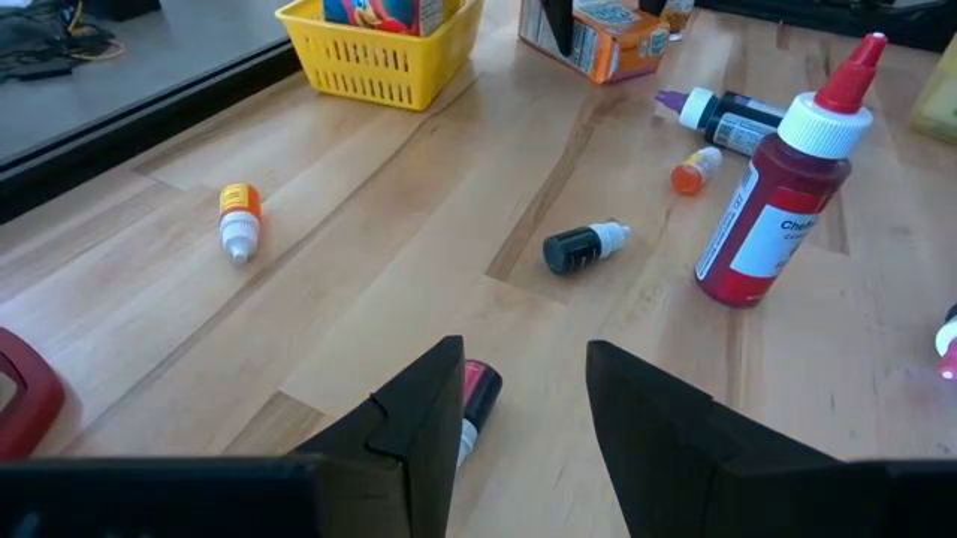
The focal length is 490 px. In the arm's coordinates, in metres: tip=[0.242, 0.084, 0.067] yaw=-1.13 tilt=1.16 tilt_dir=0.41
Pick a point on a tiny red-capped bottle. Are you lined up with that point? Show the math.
Tiny red-capped bottle: at (476, 392)
Spot straight below the gripper: (499, 495)
Offset right in the image ≈ -0.008 m
Offset up in the image ≈ 0.036 m
Image right, in the arm's axes = (cos(yaw), sin(yaw)) = (cos(-1.13), sin(-1.13)) = (0.427, -0.904)
Image up, in the arm's axes = (-sin(yaw), cos(yaw)) = (0.904, 0.427)
Move = offset right · image right + offset up · image up = -0.008 · (0.427, -0.904) + 0.036 · (0.904, 0.427) = (0.029, 0.023) m
New position = tip + move = (0.242, 0.084) + (0.029, 0.023) = (0.271, 0.107) m
Length of the move = √(0.029² + 0.023²) = 0.037 m
Lined up (within 0.02 m)? 0.037 ≥ 0.02, so no
